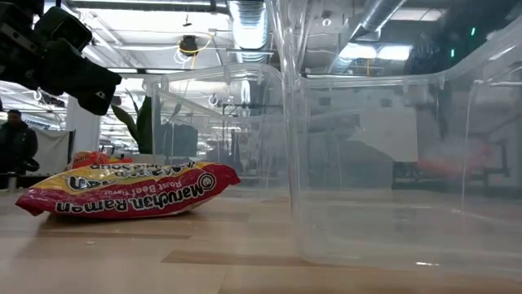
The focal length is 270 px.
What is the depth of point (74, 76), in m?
0.333
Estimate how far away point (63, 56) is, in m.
0.335
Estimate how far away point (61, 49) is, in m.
0.331
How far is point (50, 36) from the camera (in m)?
0.352
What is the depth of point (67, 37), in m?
0.371
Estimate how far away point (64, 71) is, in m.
0.337
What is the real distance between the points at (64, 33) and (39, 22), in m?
0.029
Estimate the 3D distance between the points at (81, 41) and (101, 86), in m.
0.099
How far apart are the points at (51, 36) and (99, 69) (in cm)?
8.6
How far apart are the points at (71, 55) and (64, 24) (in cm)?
5.9
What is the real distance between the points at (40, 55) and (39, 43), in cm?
3.7
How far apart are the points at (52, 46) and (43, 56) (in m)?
0.017
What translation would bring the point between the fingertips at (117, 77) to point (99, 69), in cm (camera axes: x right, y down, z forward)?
-2.0, -0.8, -0.6
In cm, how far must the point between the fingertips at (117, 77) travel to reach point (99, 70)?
2.2
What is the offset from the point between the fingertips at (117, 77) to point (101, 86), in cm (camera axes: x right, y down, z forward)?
-2.4, 1.1, 0.4
